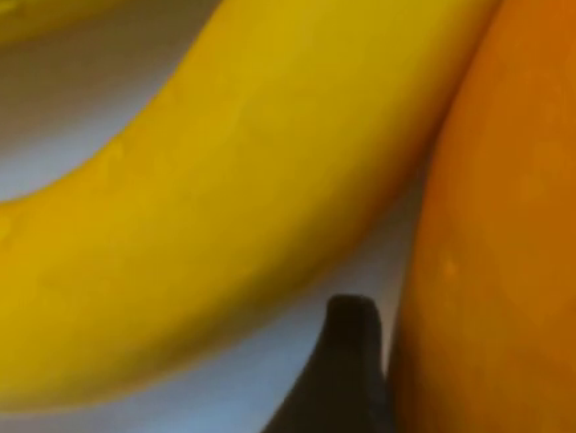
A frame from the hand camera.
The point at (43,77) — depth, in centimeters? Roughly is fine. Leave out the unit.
15
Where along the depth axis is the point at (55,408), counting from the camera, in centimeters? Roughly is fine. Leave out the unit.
13
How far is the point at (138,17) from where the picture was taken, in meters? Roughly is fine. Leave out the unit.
0.14
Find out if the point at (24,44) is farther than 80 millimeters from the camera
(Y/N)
Y.
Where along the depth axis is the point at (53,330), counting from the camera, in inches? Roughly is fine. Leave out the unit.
5
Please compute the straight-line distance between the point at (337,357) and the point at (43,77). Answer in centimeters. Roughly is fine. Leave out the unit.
8
